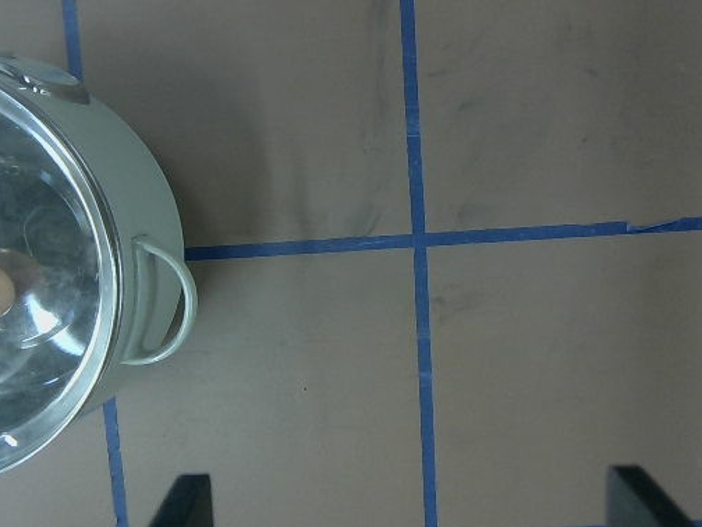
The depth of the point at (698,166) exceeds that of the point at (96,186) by 11.5 cm.
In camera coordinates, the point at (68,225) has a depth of 43.3 cm.
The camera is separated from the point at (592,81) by 45.2 cm.
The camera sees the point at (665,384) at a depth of 48.5 cm.
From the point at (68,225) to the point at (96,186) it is 10.5 cm.
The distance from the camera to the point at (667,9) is 44.2 cm.
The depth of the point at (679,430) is 49.0 cm.
